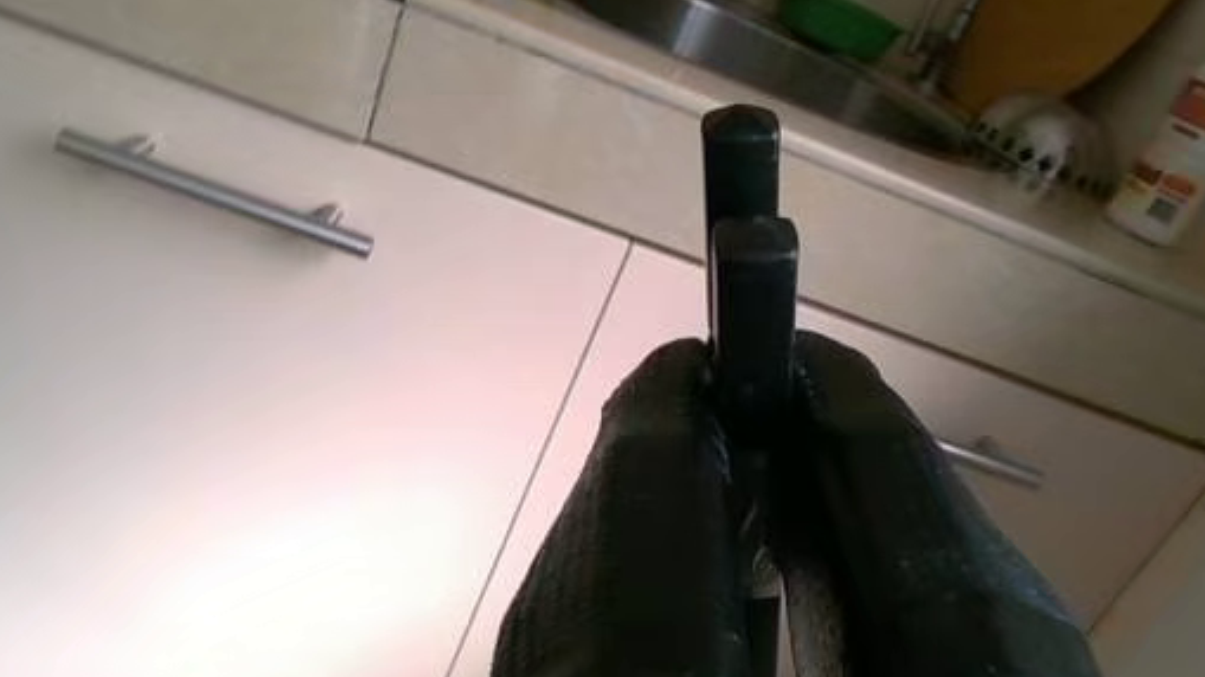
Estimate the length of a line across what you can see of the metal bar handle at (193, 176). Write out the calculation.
Real size ~ 14.8 cm
Opposite edges: (61, 130), (373, 240)
Apparent size = sqrt((373 - 61)**2 + (240 - 130)**2) = 331 px
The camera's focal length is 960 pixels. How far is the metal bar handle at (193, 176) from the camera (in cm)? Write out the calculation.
Depth = focal length * real size / apparent size = 960 * 14.8 / 331 = 42.9 cm
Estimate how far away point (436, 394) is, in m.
0.537
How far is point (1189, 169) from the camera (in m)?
0.614
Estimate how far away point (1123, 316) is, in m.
0.532
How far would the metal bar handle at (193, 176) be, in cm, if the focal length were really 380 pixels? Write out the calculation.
Depth = focal length * real size / apparent size = 380 * 14.8 / 331 = 17.0 cm
